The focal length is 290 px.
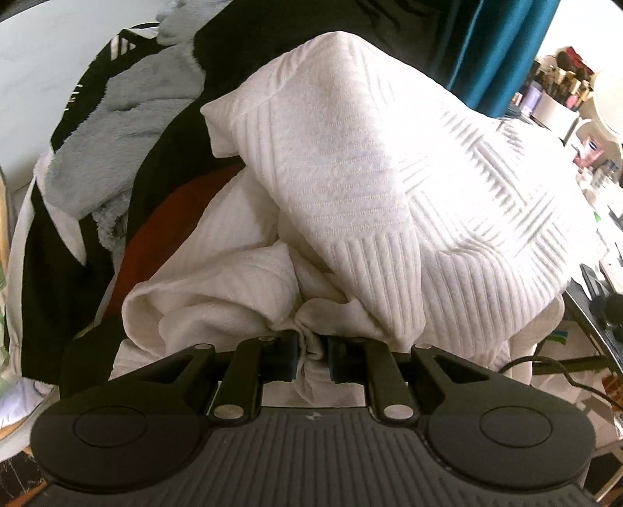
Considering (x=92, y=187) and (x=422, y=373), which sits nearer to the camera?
(x=422, y=373)

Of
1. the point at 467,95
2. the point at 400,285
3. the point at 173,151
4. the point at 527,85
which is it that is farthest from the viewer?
the point at 527,85

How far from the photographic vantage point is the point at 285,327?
113 mm

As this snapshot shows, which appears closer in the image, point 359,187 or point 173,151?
point 359,187

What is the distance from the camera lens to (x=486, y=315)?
0.351ft

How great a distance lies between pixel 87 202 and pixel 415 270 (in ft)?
0.803

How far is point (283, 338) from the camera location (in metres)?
0.105

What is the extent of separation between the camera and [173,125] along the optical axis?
0.172 m

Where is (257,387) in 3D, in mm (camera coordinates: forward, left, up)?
(70, 15, -34)

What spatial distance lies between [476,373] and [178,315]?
0.359 feet

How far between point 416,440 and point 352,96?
0.376ft

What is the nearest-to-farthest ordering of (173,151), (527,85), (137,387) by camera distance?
(137,387), (173,151), (527,85)

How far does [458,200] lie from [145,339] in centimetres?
16.0

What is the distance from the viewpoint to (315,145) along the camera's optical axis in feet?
0.336

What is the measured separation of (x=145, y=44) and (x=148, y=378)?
1.252ft

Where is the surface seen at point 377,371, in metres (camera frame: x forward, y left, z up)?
(0.078, -0.019, -0.033)

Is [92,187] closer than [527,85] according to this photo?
Yes

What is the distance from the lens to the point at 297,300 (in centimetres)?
11.6

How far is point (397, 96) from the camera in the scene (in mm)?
117

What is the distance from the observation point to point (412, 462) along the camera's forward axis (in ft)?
0.139

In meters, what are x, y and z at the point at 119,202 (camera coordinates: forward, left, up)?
(0.195, 0.158, 0.045)

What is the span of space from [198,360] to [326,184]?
7.3cm

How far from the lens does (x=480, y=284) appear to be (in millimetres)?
107
